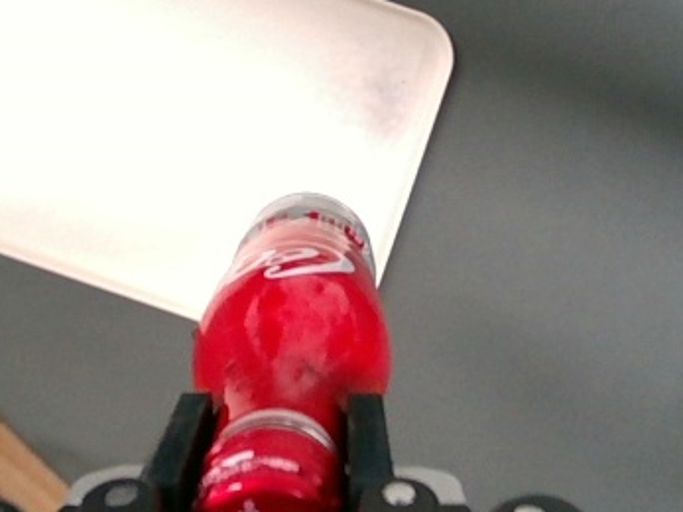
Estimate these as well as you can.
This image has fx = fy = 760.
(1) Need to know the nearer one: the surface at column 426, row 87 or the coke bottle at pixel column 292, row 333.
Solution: Going with the coke bottle at pixel column 292, row 333.
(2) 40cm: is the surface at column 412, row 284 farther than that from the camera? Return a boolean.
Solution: true
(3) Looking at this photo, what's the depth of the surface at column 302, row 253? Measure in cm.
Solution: Somewhere near 19.3cm.
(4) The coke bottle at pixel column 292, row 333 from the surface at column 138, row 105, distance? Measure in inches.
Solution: I'd say 17.2in.
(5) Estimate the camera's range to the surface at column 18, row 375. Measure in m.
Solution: It's 0.582m away.
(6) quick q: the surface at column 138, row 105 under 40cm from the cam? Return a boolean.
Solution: false
